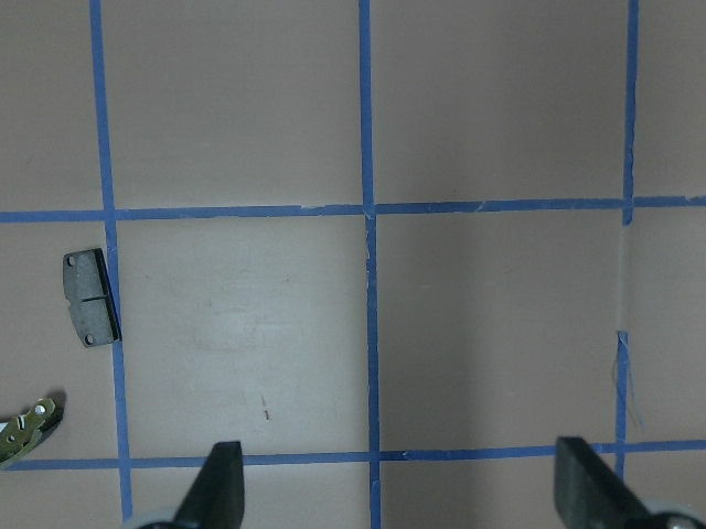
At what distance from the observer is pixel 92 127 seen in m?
0.46

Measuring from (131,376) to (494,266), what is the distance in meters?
0.36

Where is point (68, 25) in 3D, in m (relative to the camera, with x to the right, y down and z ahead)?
(-0.257, -0.216, 0.455)

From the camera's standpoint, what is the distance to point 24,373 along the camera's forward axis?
48.4 cm

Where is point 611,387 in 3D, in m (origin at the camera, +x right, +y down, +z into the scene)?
(0.248, 0.117, 0.496)

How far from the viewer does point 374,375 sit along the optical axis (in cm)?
49.0

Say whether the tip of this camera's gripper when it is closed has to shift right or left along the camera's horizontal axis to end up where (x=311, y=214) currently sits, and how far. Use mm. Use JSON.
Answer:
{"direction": "left", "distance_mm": 54}

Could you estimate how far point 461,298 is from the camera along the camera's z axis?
1.591 ft

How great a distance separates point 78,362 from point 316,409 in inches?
9.01

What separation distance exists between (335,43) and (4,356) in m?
0.42

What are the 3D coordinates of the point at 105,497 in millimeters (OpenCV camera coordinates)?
(-244, 225, 497)

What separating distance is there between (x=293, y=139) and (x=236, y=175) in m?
0.06

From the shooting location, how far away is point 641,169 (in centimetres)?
47.7

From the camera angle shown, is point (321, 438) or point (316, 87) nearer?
point (316, 87)

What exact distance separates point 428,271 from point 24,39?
42.2 cm

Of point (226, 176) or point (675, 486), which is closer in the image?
point (226, 176)

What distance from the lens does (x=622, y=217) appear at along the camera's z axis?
0.48 metres

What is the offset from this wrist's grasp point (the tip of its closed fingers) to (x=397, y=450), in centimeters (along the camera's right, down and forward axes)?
(2.8, 12.1, 33.7)

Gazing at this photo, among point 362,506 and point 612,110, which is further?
point 362,506

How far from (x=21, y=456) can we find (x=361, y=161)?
41.2cm

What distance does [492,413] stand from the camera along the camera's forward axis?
0.50 m

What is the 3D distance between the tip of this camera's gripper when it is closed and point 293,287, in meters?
0.33

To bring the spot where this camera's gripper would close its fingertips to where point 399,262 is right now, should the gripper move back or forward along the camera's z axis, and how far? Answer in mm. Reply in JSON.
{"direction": "forward", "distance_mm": 321}

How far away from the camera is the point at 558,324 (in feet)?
1.60

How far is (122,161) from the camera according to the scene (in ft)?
1.53
